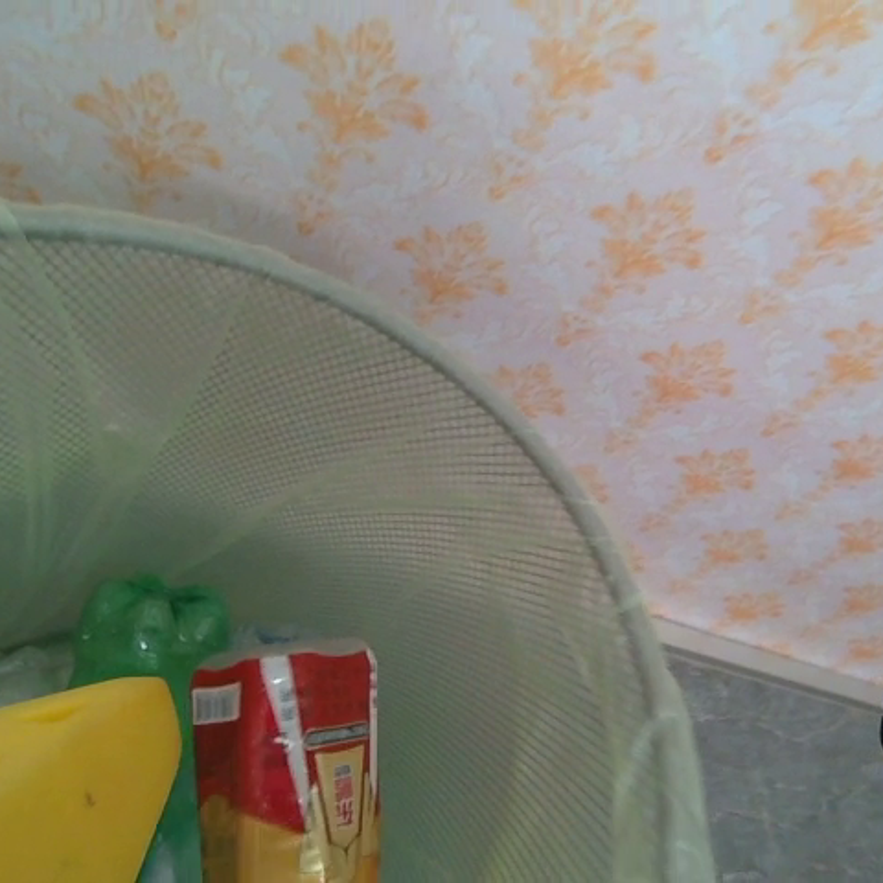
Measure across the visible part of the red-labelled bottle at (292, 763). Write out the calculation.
Physical size ≈ 6.3 cm
Opposite edges: (197, 766), (376, 761)
Size in the image = √((376 − 197)² + (766 − 761)²) = 179 px
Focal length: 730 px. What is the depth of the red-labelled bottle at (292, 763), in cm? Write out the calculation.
Distance from the camera = focal length × physical size ÷ size in the image = 730 × 6.3 ÷ 179 = 25.7 cm
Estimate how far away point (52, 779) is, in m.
0.07
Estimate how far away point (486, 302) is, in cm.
37.1
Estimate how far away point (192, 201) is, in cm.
33.4
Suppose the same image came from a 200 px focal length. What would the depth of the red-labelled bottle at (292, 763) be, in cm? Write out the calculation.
Distance from the camera = focal length × physical size ÷ size in the image = 200 × 6.3 ÷ 179 = 7.0 cm
